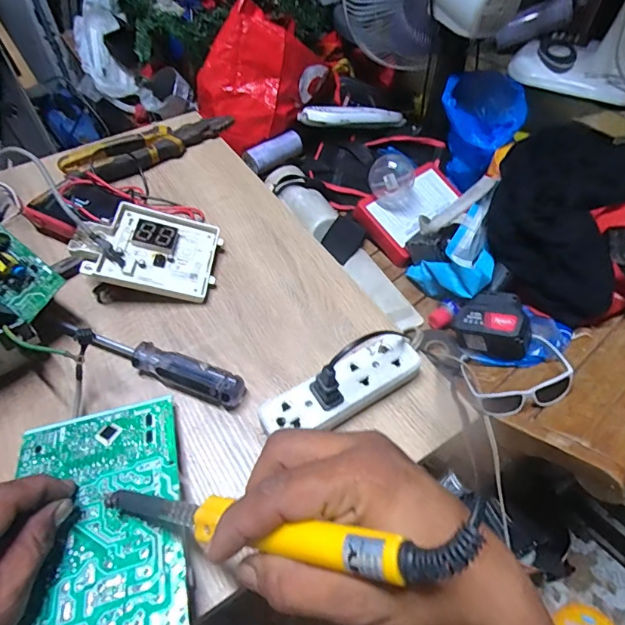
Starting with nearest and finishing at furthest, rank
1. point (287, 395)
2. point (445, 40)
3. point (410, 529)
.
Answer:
point (410, 529), point (287, 395), point (445, 40)

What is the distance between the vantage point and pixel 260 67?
1.028 m

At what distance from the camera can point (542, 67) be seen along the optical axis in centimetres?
89.6

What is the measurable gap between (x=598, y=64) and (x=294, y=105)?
65.8 cm

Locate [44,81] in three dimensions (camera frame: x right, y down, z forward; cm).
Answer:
(-104.8, -90.3, 170.0)

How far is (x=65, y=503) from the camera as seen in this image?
0.278 m

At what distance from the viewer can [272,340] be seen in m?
0.417

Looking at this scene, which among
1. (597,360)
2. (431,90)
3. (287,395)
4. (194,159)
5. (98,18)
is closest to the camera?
(287,395)

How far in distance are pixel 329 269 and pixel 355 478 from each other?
301 millimetres

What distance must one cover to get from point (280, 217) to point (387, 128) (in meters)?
0.692

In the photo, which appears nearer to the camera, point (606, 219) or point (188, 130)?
point (188, 130)

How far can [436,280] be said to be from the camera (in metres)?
0.829

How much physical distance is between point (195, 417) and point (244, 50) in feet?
3.003

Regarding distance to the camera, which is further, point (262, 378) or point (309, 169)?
point (309, 169)

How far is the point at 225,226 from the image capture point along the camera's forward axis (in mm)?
510

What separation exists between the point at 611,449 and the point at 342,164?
788 mm

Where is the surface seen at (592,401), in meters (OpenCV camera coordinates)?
(0.411, 0.130, 0.637)

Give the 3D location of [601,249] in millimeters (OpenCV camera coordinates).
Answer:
(490, -107, 734)

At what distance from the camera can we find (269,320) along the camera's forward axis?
0.430 meters

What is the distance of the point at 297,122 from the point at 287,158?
4.06 inches

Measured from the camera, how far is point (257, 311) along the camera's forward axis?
43.7 centimetres

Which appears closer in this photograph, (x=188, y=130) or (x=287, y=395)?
(x=287, y=395)

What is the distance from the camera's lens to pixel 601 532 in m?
0.934
